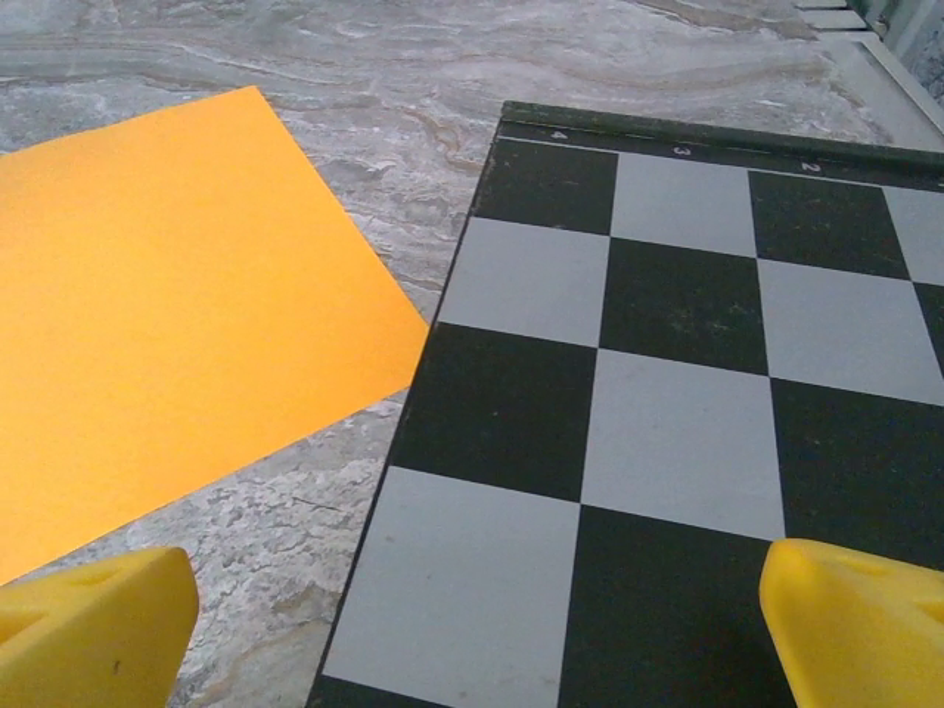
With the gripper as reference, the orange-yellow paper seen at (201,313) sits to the left.
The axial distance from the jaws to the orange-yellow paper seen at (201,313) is 11.4 centimeters.
